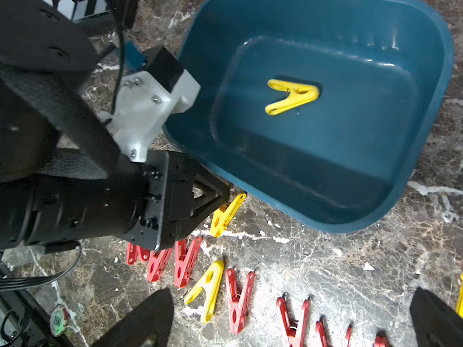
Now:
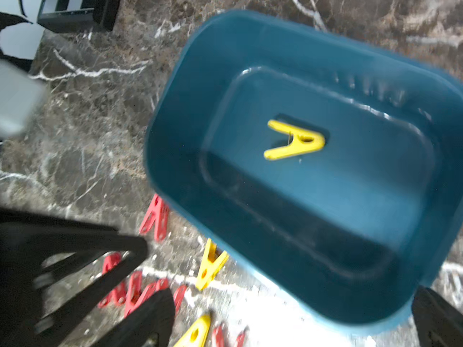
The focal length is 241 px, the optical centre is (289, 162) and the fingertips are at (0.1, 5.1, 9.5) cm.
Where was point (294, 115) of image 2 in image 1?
[291, 75]
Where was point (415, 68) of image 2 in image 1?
[389, 0]
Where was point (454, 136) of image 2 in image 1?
[430, 62]
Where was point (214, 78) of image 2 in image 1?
[219, 51]
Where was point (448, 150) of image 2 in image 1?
[428, 81]
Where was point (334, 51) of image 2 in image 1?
[321, 2]
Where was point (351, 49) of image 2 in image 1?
out of view
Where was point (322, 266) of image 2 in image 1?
[320, 200]
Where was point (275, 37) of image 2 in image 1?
[269, 0]
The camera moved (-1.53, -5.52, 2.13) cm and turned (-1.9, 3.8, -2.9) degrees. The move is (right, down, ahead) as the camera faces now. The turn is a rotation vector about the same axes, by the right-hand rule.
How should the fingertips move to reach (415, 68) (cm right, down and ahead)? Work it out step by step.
In image 1: (389, 0)
Lens distortion: small, but non-square pixels can throw off triangulation
Estimated depth ≈ 15.0 cm
Right of the camera ≈ 7.8 cm
Down from the camera ≈ -5.5 cm
From the fingertips = (right, down, depth) - fingertips = (7.8, -5.5, 15.0) - (0.1, 5.1, 9.5) = (7.7, -10.6, 5.5) cm
Would the fingertips close on that exact spot? no
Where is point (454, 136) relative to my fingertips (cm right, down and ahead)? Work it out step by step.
In image 1: (430, 62)
Lens distortion: small, but non-square pixels can throw off triangulation
Estimated depth ≈ 16.8 cm
Right of the camera = (x - centre x) * depth / focal length = (454 - 289) * 16.8 / 241 = 11.5 cm
Down from the camera = (y - centre y) * depth / focal length = (136 - 162) * 16.8 / 241 = -1.8 cm
From the fingertips = (right, down, depth) - fingertips = (11.5, -1.8, 16.8) - (0.1, 5.1, 9.5) = (11.4, -6.9, 7.3) cm
Would the fingertips close on that exact spot? no
